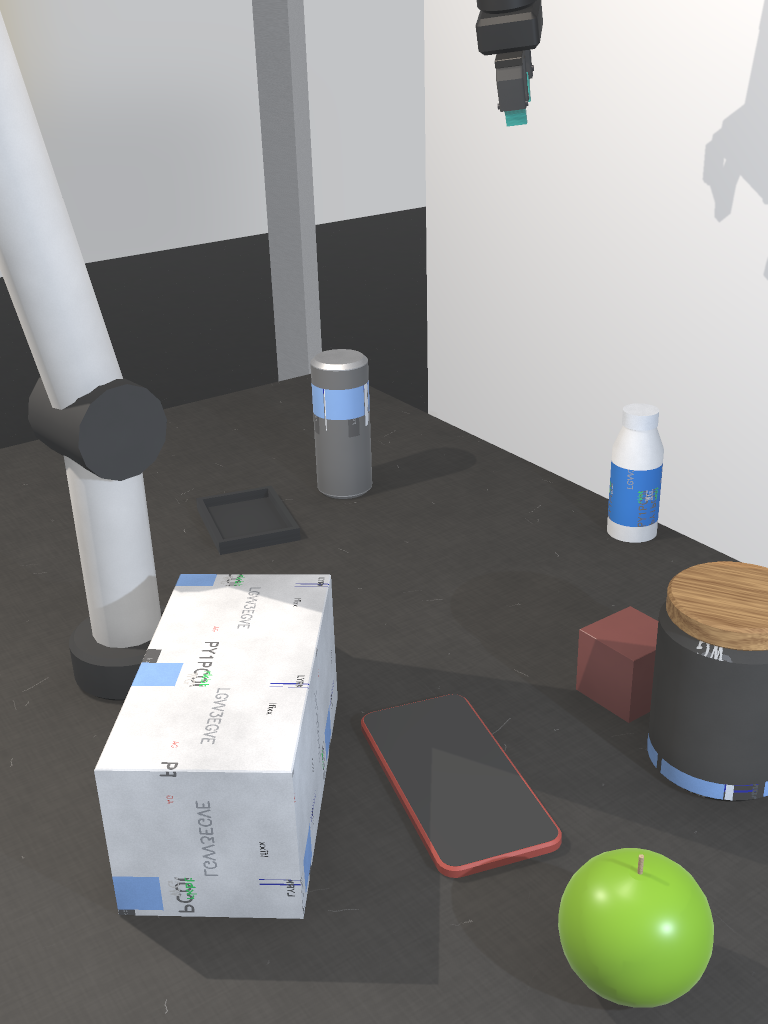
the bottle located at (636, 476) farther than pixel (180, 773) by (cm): 39
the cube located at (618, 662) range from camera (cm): 75
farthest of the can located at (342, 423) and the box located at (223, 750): can
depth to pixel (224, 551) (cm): 99
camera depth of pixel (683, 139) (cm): 109
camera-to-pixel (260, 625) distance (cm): 70
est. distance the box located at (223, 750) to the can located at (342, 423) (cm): 51
